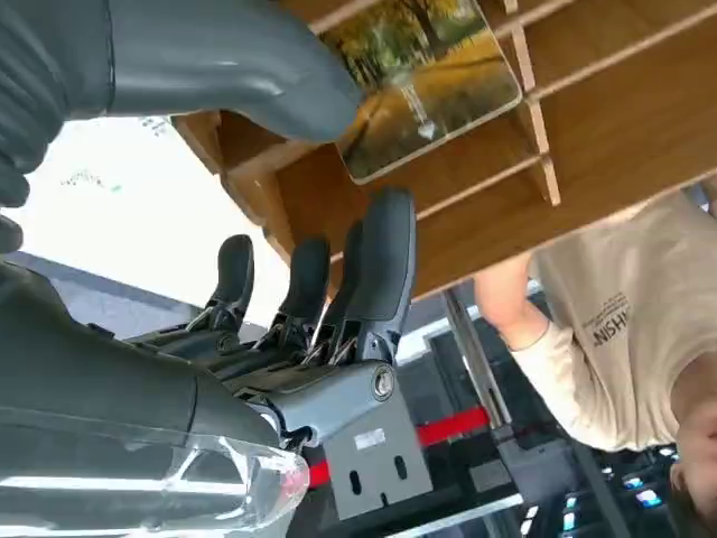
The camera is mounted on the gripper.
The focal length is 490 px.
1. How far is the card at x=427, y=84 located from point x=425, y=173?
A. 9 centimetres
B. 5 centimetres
B. 5 centimetres
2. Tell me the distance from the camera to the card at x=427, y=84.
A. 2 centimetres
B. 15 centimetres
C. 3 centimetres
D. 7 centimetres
B. 15 centimetres
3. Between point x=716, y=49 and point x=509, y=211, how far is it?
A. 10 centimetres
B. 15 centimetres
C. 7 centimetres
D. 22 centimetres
A. 10 centimetres
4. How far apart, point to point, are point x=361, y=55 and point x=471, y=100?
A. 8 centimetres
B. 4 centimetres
B. 4 centimetres
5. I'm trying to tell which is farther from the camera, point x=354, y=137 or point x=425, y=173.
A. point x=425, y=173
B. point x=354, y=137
A. point x=425, y=173
